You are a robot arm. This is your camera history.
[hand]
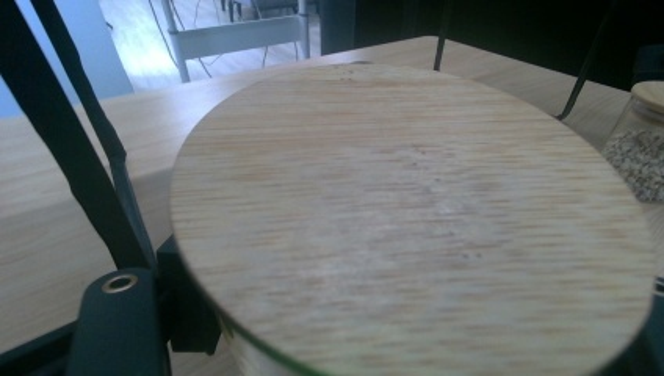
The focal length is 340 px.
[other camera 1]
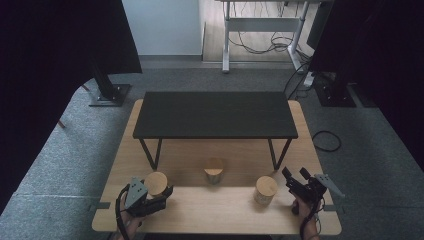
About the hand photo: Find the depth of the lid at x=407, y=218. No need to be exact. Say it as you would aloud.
six centimetres
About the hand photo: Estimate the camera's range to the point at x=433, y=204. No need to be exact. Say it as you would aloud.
seven centimetres
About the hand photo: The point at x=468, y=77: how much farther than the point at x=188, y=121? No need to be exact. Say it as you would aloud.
twelve centimetres
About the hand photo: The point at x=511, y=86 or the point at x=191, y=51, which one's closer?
the point at x=511, y=86
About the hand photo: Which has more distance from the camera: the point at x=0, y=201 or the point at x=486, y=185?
the point at x=0, y=201
